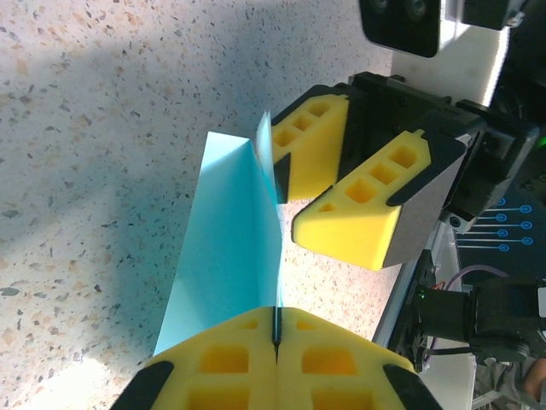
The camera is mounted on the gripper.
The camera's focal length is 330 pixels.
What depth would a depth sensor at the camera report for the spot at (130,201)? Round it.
15 cm
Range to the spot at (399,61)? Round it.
17 cm
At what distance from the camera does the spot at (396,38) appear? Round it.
14 cm
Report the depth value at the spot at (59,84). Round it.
13 cm
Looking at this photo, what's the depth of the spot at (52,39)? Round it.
12 cm
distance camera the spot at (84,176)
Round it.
13 cm
